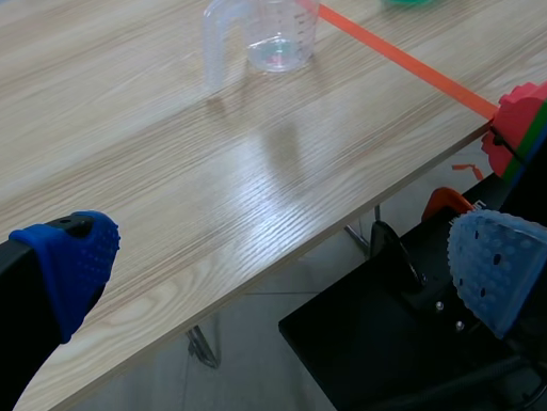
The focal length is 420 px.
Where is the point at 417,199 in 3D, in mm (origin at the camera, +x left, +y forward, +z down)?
(-396, 1179, -17)

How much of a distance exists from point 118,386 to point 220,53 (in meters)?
0.854

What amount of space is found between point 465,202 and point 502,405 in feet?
0.827

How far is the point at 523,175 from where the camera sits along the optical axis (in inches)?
14.64

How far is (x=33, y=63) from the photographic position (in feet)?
1.619

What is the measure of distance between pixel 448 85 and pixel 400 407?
328 millimetres

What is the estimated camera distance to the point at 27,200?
0.366m

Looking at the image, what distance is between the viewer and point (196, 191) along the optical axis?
14.17 inches

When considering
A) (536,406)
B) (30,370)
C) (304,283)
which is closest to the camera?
(30,370)

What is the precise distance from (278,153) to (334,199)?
70 mm

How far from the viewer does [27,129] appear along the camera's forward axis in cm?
42.2

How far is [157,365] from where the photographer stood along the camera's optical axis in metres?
0.981

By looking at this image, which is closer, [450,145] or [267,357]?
[450,145]

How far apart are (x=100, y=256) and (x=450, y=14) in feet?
1.694

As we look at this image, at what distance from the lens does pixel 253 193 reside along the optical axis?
35.5 centimetres

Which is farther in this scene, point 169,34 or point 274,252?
point 169,34

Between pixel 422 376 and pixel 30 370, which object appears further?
pixel 422 376

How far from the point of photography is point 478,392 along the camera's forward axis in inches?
17.67

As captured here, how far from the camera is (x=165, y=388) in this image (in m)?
0.950

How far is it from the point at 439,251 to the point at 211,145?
0.341 meters

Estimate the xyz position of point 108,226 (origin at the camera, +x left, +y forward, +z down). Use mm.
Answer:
(41, 102, 5)

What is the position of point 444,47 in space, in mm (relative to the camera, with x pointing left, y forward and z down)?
(-181, 457, -168)

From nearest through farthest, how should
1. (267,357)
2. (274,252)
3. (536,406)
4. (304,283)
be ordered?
(274,252) → (536,406) → (267,357) → (304,283)
